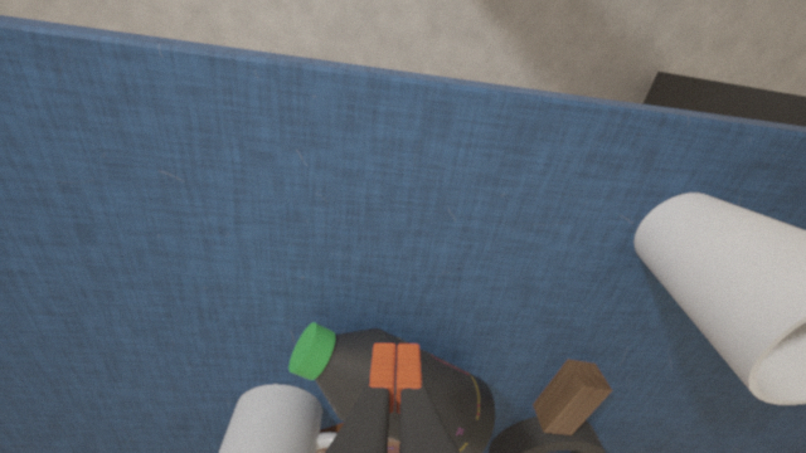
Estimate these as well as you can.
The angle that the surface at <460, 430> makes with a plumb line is 59 degrees.
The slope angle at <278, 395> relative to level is 90 degrees.
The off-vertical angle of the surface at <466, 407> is 30 degrees.
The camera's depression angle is 59 degrees.
